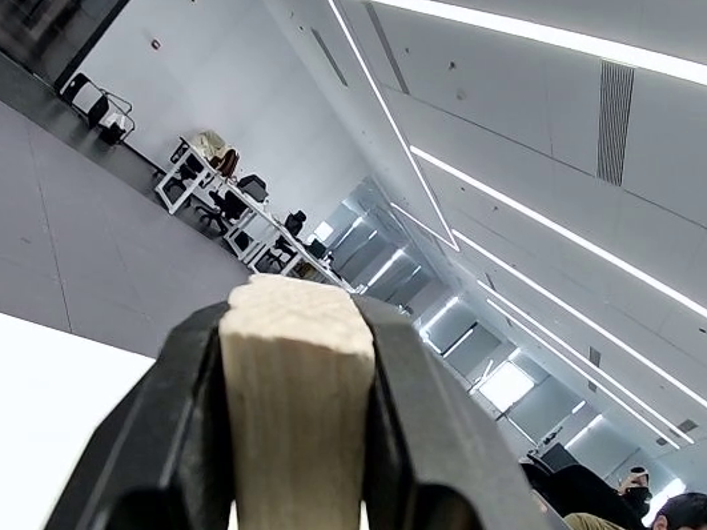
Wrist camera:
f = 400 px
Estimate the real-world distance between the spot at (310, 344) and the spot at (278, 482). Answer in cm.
2.7

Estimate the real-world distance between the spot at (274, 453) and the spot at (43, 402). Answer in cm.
40.5

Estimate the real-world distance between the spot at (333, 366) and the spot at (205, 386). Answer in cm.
2.0

